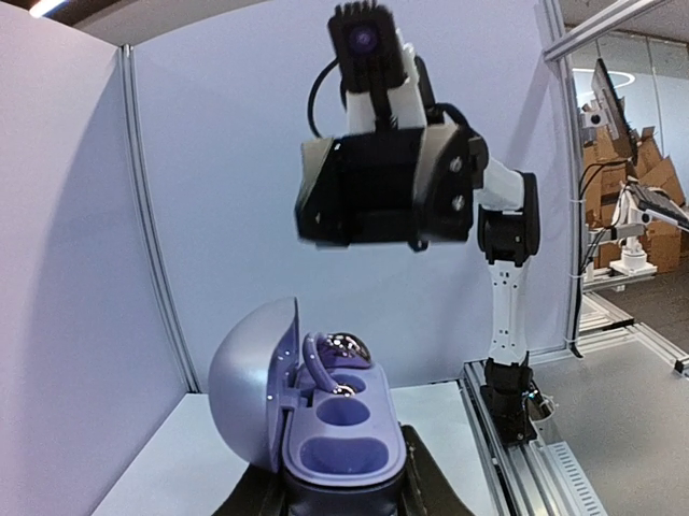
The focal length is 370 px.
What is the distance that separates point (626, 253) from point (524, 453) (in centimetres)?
103.1

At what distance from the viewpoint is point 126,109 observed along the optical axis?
29.90 inches

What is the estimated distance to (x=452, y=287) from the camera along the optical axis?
80.6cm

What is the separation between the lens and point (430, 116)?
0.288 meters

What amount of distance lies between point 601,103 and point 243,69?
81.6 centimetres

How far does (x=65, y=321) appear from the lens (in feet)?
1.750

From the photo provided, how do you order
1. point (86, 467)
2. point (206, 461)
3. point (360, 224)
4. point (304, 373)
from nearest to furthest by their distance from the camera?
point (304, 373) < point (360, 224) < point (86, 467) < point (206, 461)

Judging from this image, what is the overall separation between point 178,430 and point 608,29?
46.90 inches

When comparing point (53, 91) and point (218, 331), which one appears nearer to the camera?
point (53, 91)

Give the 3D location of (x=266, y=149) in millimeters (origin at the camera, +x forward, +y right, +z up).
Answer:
(777, -165, 227)

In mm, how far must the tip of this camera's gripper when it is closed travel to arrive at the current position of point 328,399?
16

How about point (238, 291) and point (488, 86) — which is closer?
point (488, 86)

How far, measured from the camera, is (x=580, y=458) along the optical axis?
1.531ft

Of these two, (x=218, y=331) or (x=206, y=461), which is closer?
(x=206, y=461)

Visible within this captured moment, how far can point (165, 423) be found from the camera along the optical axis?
2.457ft

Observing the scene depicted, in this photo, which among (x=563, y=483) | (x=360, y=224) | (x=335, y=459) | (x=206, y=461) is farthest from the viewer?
(x=206, y=461)

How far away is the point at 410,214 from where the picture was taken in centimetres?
21.4

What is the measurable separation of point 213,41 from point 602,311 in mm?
1326

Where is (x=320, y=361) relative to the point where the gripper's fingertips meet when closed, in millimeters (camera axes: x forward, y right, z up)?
(5, -6, 23)

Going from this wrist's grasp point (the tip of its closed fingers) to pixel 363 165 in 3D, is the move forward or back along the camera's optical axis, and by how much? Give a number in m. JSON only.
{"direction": "forward", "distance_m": 0.118}

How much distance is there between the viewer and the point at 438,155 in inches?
6.63

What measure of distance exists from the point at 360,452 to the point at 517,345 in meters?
0.583

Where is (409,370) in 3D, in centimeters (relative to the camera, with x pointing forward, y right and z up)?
(86.1, 16.9, -29.1)

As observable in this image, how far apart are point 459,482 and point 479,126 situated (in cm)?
69.4

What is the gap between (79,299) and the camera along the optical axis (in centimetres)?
58.0

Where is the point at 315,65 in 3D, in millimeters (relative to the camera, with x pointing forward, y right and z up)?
(722, -54, 407)

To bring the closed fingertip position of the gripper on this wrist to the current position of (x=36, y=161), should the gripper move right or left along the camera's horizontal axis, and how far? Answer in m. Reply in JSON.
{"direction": "left", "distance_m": 0.549}
